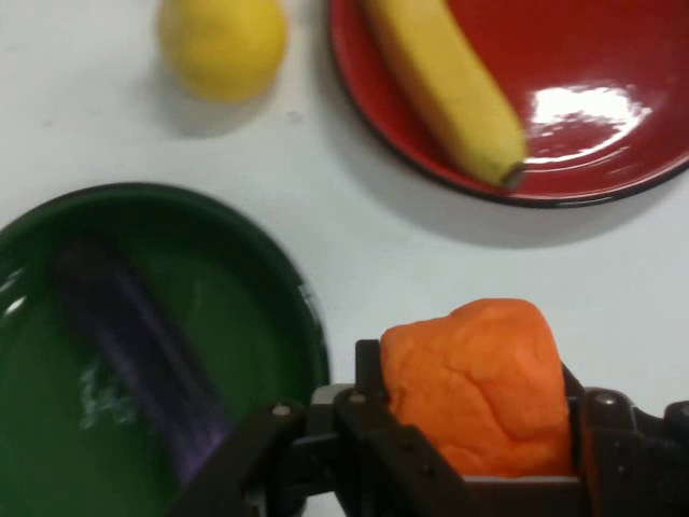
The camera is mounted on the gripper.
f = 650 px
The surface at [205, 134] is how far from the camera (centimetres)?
~39.2 centimetres
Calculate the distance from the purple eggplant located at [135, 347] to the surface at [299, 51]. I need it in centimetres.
~20.1 centimetres
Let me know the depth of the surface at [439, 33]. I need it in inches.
~13.6 inches
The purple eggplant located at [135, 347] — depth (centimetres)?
~32.7 centimetres
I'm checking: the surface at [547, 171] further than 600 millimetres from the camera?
no
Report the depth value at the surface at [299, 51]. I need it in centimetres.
~40.0 centimetres
